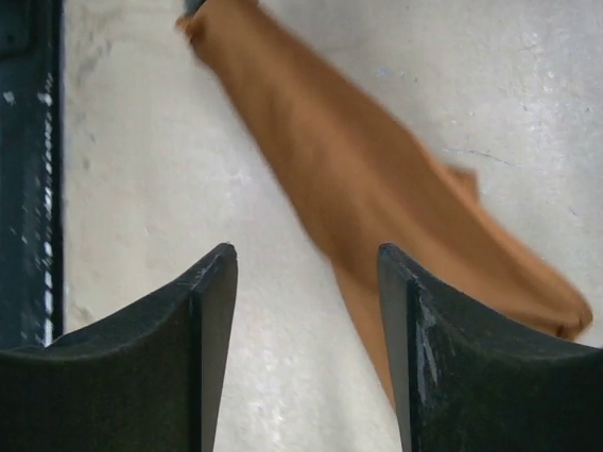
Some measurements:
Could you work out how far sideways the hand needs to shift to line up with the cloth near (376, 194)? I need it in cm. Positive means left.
-3.2
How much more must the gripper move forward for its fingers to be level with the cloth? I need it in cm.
5.6
